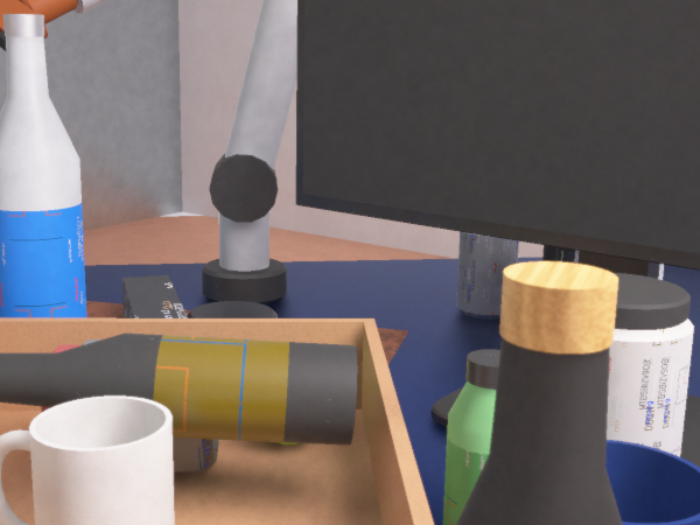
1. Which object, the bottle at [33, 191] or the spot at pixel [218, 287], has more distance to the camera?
the spot at pixel [218, 287]
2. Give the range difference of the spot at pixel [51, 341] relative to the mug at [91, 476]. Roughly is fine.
269 mm
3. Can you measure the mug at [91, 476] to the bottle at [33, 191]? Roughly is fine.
356 mm
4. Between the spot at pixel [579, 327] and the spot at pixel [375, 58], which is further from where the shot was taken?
the spot at pixel [375, 58]
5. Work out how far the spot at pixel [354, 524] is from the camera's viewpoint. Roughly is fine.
579 mm
